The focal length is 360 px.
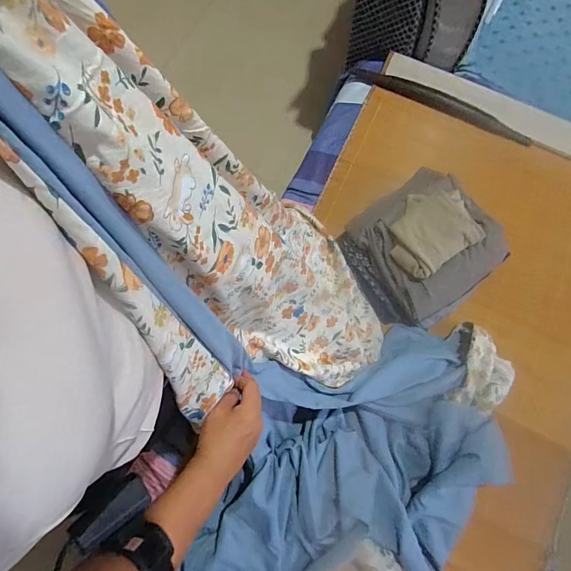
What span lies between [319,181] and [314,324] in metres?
0.47

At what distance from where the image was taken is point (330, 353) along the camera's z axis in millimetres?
694

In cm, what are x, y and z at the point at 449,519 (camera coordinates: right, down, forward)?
(32.0, 45.7, 69.6)

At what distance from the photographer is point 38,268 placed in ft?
0.65

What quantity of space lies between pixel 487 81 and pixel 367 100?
1.336 feet

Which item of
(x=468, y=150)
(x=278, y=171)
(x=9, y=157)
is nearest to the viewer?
(x=9, y=157)

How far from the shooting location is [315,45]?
5.169ft

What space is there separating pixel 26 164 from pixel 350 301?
0.72 m

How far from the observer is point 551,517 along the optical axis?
0.77 meters

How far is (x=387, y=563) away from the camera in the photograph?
69.9 cm

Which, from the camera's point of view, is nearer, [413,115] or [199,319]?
[199,319]

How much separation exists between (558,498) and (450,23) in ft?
3.92

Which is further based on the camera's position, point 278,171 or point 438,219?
point 278,171

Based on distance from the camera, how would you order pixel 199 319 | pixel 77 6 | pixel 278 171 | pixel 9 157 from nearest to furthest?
pixel 9 157 < pixel 77 6 < pixel 199 319 < pixel 278 171

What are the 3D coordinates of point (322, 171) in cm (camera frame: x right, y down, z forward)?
(10.2, -30.8, 97.0)

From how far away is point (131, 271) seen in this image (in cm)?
26.2

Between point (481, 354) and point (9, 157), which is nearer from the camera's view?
point (9, 157)

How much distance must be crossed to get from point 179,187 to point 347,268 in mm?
630

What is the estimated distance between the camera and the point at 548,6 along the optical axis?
1132mm

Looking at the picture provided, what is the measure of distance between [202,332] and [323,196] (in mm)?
661

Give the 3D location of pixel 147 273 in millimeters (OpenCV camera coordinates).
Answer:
(-108, -9, 280)

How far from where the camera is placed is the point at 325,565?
0.68 m

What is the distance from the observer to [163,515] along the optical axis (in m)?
0.38
